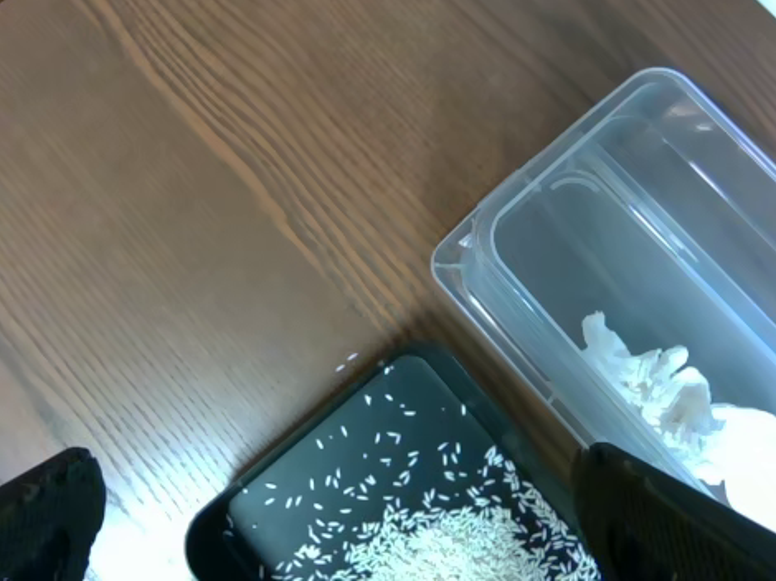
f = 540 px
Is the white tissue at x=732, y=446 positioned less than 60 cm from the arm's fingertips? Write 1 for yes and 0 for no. 1
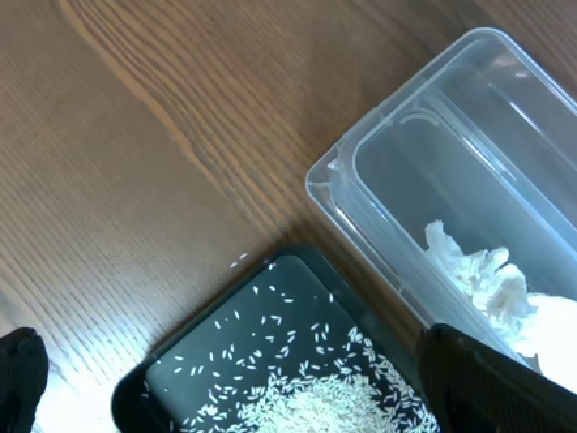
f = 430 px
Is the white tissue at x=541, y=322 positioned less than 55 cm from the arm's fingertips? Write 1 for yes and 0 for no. 1
